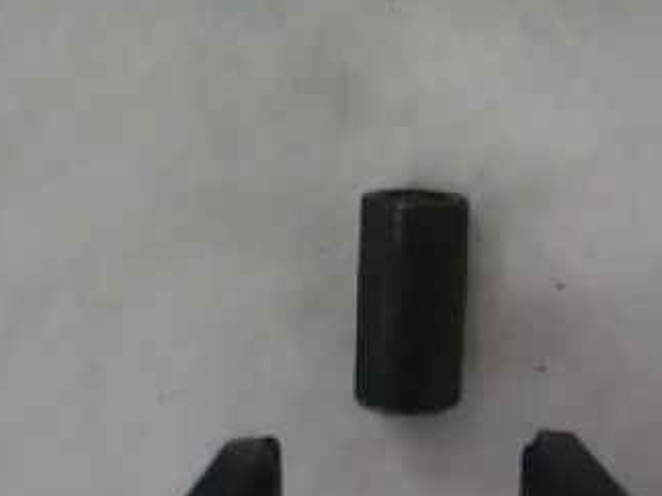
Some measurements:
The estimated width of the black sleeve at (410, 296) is 1.8 centimetres.
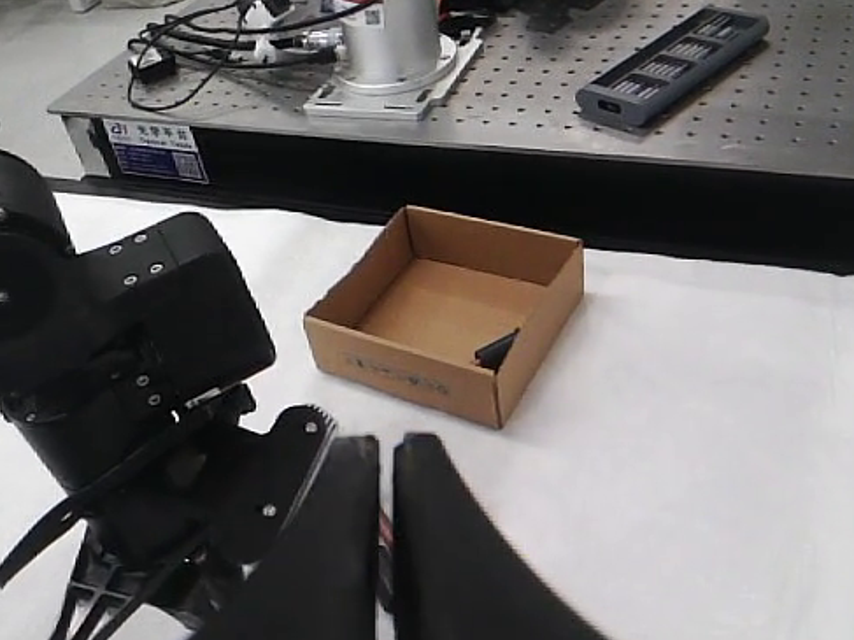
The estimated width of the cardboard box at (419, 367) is 15.8 centimetres.
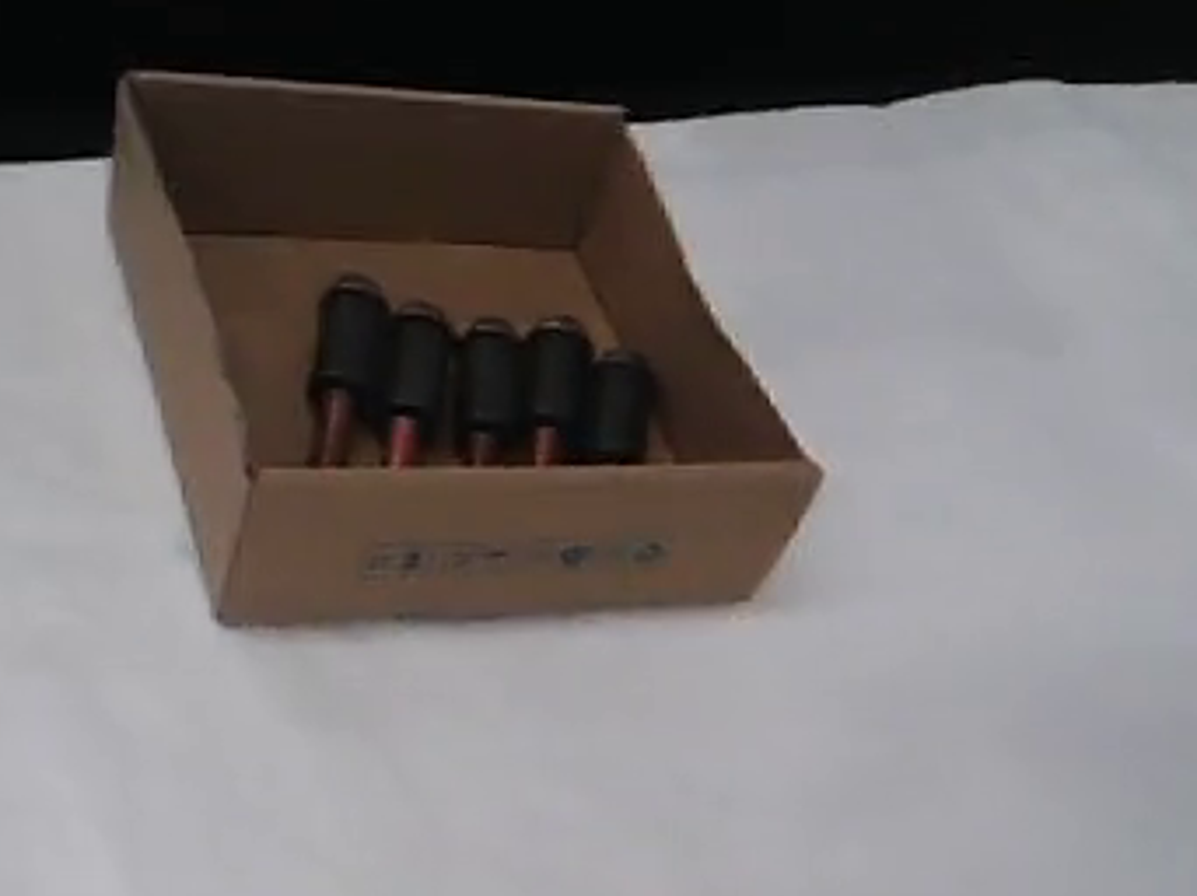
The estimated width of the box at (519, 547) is 15.6 centimetres.
